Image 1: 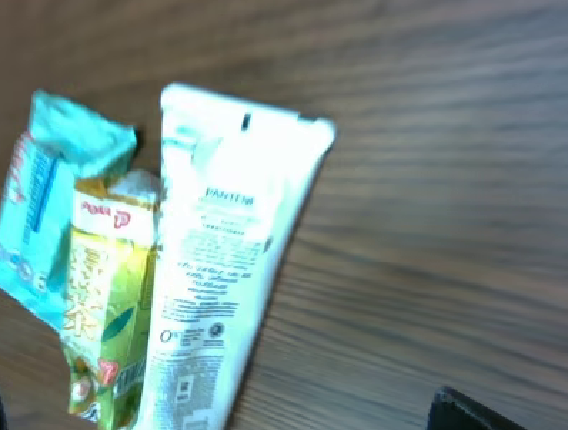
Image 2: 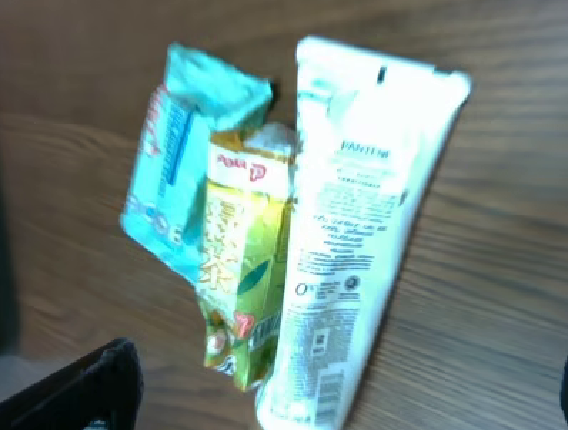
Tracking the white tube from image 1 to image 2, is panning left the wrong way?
Yes
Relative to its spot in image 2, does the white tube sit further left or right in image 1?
Left
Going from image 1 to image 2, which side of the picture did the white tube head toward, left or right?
Right
